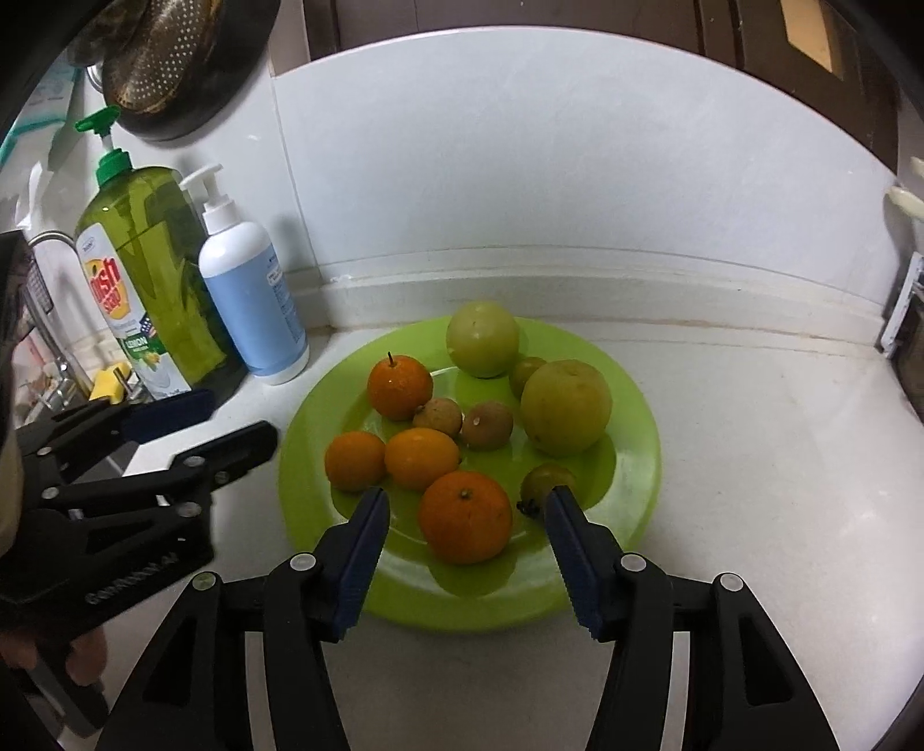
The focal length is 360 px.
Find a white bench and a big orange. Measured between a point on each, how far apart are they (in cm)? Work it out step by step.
White bench: at (751, 520), depth: about 15.1 cm
Big orange: at (465, 515), depth: about 14.0 cm
Difference in the image plane: about 16.9 cm
Depth difference = 15.1 - 14.0 = 1.1 cm
Distance = sqrt(difference in the image plane^2 + depth difference^2) = sqrt(16.9^2 + 1.1^2) = 16.9 cm
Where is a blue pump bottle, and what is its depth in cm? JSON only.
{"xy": [250, 301], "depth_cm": 21.7}
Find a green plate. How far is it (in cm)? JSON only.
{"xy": [629, 462], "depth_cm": 17.5}
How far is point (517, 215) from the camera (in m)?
0.253
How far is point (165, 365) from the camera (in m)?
0.215
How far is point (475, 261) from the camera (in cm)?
28.3
